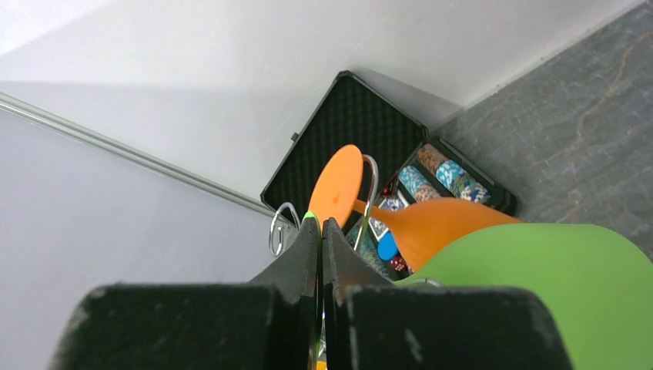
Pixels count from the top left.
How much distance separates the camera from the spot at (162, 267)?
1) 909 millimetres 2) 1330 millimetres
1)

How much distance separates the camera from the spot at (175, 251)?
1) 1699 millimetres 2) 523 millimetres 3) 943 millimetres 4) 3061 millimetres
3)

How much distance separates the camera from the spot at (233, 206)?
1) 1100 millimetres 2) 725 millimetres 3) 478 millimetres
1)

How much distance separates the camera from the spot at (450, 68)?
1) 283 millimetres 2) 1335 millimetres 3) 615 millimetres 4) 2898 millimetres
3)

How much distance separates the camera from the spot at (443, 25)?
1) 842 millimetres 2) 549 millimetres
2)

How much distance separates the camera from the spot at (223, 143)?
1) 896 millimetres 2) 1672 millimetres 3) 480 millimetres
1)

